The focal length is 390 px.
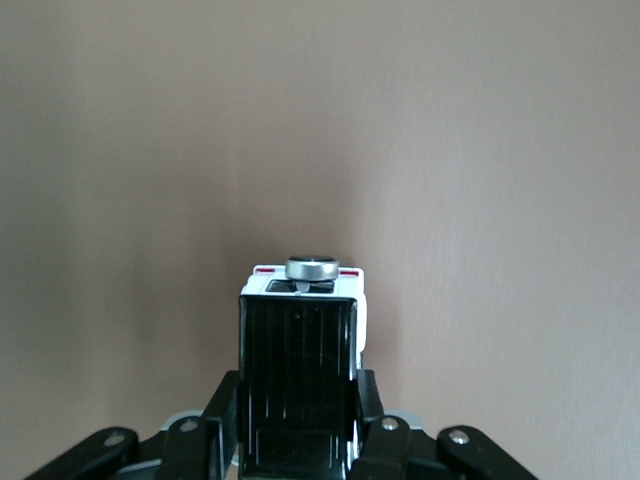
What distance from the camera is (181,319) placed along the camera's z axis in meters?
0.189

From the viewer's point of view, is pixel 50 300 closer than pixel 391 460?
No

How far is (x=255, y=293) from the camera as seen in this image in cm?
13.2

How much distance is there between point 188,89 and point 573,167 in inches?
7.08

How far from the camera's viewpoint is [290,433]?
0.133m

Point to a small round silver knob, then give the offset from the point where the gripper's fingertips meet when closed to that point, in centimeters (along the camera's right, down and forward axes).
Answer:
(311, 268), offset (0.6, -5.3, -2.3)

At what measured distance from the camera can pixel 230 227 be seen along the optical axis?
18.4 cm

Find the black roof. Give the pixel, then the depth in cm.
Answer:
(297, 374), 13.2 cm

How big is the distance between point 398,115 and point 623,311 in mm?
136

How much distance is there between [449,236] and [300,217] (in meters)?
0.069

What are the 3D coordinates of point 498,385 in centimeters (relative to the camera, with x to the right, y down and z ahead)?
(8.3, 6.7, 18.1)

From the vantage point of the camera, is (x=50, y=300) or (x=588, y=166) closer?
(x=588, y=166)

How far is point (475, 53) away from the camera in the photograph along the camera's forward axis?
172 millimetres

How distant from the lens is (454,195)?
0.177 metres

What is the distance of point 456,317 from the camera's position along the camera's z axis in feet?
0.592

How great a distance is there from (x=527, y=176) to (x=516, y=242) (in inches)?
1.19

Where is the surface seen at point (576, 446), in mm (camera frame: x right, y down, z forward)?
(119, 95, 181)

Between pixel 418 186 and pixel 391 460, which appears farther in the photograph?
pixel 418 186

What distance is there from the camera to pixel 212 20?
7.00 inches
